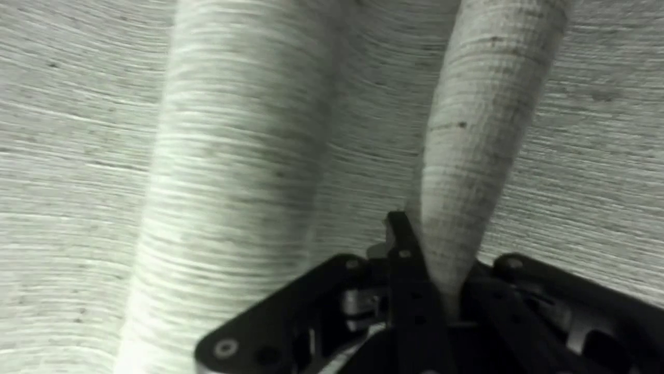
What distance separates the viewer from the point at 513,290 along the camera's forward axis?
0.10 m

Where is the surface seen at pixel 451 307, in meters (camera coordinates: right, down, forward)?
(0.034, 0.034, 0.110)

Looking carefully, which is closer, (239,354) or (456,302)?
(239,354)

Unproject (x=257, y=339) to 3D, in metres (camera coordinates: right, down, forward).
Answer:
(-0.017, 0.035, 0.089)

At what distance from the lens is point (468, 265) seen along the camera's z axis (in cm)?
12.3

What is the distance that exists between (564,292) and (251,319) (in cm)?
8.5

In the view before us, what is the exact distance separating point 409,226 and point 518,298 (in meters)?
0.06

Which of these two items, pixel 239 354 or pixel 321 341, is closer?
pixel 239 354

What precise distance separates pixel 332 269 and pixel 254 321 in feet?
0.10

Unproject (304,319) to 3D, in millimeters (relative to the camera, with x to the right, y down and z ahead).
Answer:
(-7, 34, 99)

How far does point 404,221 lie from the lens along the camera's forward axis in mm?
154

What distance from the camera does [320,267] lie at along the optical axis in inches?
4.65

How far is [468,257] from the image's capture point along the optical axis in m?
0.13

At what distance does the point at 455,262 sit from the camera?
121mm

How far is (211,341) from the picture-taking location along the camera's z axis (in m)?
0.09

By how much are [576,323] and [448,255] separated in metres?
0.04

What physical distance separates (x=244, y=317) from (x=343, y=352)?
37 millimetres

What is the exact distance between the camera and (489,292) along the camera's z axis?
3.87 inches

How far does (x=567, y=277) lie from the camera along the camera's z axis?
0.11m

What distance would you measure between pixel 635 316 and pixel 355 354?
2.79 inches
